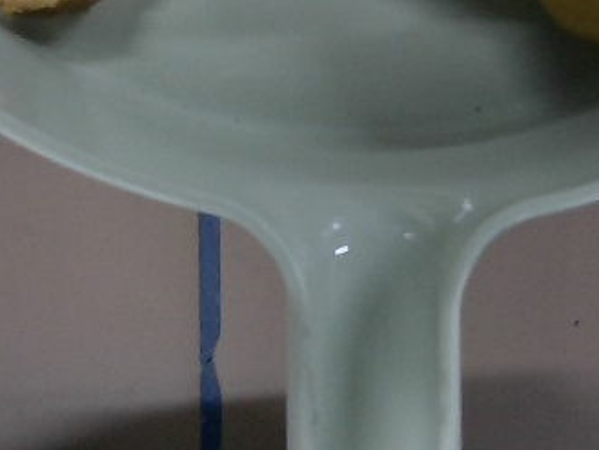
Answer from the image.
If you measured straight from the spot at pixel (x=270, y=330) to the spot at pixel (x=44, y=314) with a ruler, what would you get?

About 10.8 centimetres.

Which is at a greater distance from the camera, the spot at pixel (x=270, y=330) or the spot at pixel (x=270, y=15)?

The spot at pixel (x=270, y=330).

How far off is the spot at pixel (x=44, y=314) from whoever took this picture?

About 40.7 centimetres.

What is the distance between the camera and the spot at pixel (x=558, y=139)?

About 16.2 centimetres.

